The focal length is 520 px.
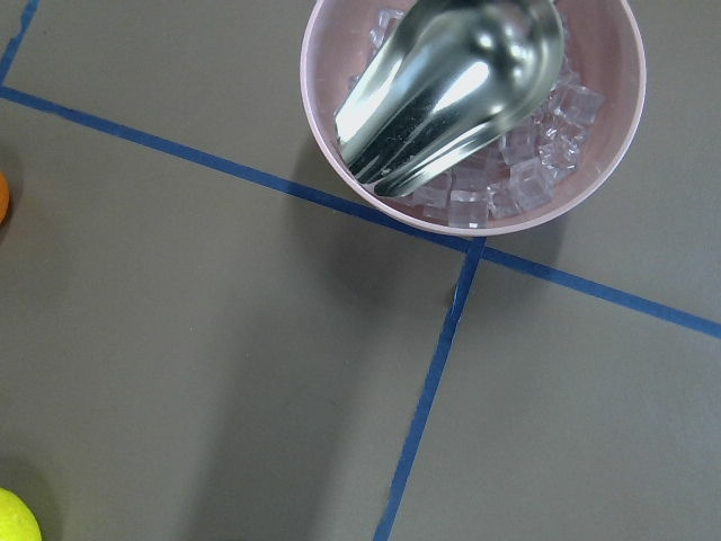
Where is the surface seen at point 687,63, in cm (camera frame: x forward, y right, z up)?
(39.9, 25.1, 15.8)

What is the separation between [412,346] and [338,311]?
6.0cm

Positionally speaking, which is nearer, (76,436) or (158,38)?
(76,436)

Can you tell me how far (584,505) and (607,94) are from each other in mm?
275

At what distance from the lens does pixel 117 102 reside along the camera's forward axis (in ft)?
1.343

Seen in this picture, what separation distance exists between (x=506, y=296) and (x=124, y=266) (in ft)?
0.934

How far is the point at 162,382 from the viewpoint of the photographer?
379mm

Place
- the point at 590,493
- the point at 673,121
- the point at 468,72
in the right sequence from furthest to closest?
the point at 673,121 > the point at 590,493 > the point at 468,72

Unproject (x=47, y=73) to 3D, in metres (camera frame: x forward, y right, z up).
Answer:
(0.415, -0.251, 0.156)

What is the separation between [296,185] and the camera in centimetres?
39.6

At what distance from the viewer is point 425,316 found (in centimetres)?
38.0

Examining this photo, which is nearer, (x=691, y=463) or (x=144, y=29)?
(x=691, y=463)

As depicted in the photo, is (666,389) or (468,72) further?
(666,389)

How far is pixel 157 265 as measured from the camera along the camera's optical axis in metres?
0.391

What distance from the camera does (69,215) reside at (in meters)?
0.398

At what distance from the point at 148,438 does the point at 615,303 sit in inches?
13.81

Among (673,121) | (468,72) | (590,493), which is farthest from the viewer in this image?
(673,121)

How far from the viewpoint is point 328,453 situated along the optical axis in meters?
0.369

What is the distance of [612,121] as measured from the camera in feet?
1.047

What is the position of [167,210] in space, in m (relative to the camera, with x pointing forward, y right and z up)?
(0.397, -0.148, 0.045)

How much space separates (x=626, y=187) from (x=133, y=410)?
398 mm

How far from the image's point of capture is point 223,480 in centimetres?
36.9

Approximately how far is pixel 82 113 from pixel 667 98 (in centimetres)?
45.3
